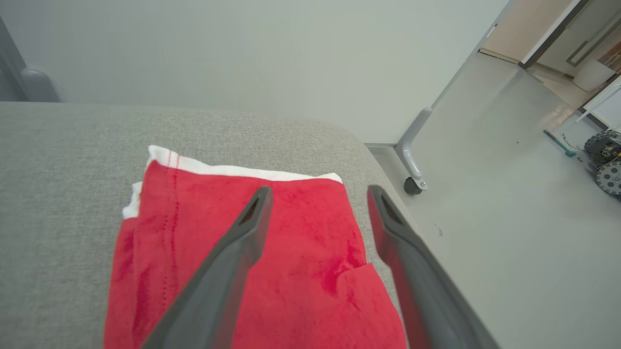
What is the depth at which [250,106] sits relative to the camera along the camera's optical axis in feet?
1.907

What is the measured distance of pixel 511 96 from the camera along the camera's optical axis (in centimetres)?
213.4

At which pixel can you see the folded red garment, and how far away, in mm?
(290, 252), 157 mm

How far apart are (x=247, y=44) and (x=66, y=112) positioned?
344 millimetres

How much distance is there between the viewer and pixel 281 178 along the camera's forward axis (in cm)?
19.0

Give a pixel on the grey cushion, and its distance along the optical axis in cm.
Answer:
(58, 194), 16.2 cm

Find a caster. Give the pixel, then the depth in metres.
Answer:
[412, 185], 0.878 metres

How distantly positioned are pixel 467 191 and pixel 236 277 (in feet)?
3.883

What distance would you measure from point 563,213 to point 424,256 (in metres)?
1.629

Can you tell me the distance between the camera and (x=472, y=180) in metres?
1.091

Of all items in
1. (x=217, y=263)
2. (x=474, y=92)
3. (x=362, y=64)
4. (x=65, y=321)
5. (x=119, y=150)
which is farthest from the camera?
(x=474, y=92)

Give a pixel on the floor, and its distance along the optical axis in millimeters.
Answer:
(485, 242), 859 millimeters

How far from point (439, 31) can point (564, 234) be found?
1.129 metres

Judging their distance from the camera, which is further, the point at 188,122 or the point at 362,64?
the point at 362,64

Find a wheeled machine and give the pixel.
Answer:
(607, 160)

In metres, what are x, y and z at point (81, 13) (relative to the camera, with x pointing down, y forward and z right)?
(-0.261, 0.366, -0.374)

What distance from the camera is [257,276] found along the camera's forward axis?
13.6 centimetres

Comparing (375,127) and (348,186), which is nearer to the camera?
(348,186)

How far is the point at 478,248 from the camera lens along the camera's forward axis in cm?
82.7

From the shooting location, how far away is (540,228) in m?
1.012

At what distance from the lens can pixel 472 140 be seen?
4.475 feet

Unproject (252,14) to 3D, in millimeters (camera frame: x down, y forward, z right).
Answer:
(-294, 435, -107)
